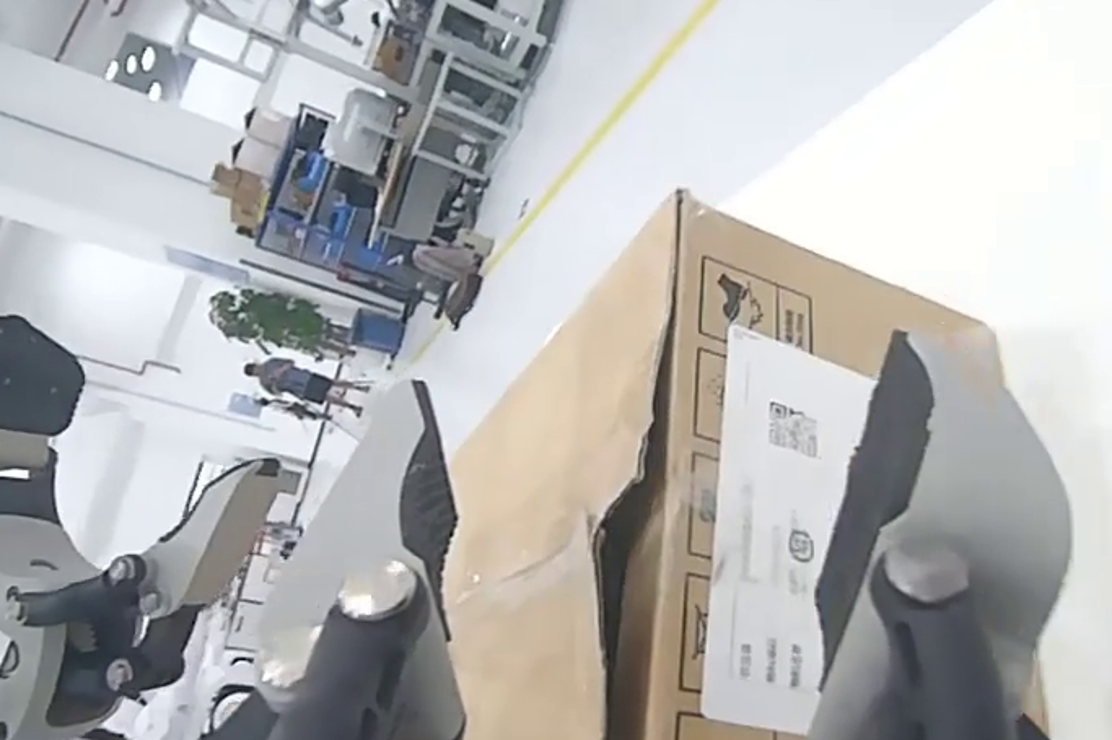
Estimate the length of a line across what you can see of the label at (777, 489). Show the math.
Actual size ~ 12.6 cm
Endpoints: (737, 722), (802, 351)
Apparent size = sqrt((802 - 737)**2 + (722 - 351)**2) = 377 px
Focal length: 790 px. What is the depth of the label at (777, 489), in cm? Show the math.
Distance from the camera = focal length * actual size / apparent size = 790 * 12.6 / 377 = 26.4 cm
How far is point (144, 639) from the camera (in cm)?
24.6
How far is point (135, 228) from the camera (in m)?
5.829
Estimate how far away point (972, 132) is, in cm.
38.5
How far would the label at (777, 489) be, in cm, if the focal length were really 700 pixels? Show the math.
Distance from the camera = focal length * actual size / apparent size = 700 * 12.6 / 377 = 23.4 cm
